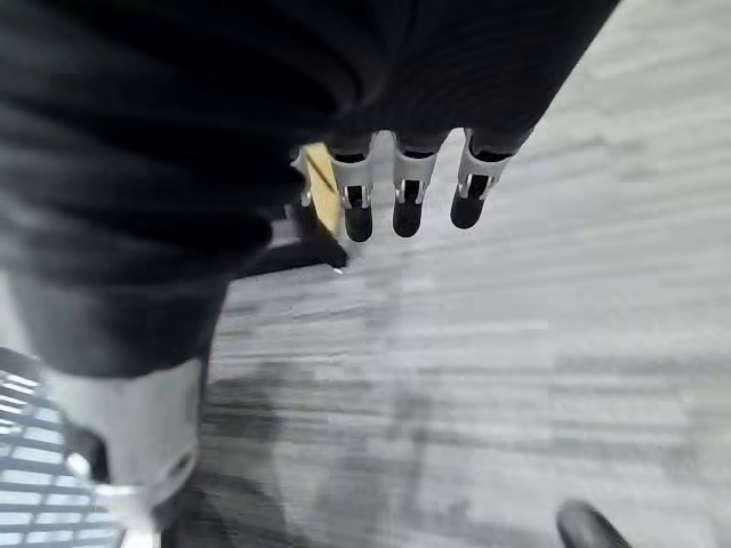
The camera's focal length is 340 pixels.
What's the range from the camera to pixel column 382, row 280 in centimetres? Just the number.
66.8
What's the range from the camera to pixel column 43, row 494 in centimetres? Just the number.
33.5
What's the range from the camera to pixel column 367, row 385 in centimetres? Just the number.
59.3
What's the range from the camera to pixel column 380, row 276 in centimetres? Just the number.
67.1
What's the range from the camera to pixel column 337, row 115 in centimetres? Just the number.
6.9
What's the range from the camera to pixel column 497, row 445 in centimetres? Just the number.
49.4
